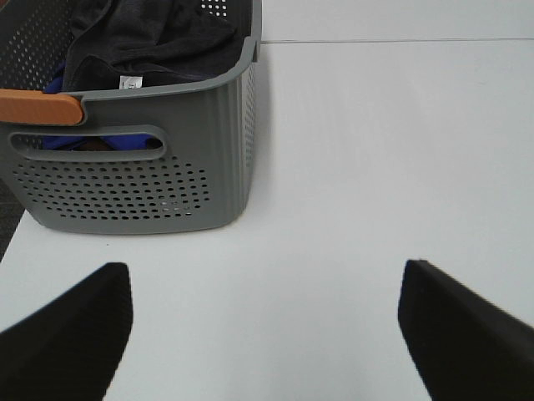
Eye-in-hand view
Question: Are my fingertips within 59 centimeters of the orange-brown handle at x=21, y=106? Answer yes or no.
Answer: yes

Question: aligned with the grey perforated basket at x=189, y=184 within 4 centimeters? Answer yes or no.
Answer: no

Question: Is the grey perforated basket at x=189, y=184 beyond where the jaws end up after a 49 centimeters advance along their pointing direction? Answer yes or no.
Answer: no

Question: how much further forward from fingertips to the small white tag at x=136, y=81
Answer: 36.5 centimeters

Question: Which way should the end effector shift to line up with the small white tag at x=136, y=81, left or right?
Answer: left

